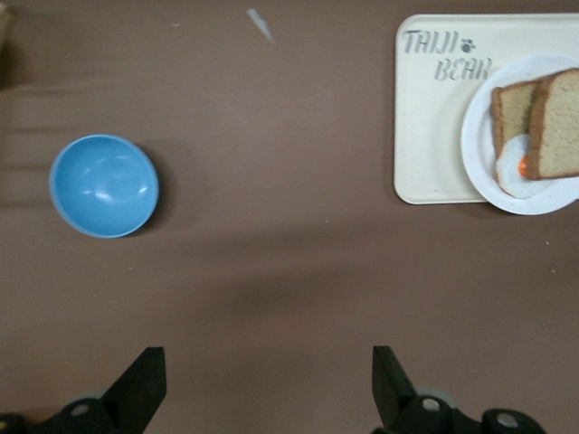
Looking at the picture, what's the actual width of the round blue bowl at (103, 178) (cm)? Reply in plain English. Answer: Side to side, the width of the round blue bowl at (103, 178) is about 13.8 cm.
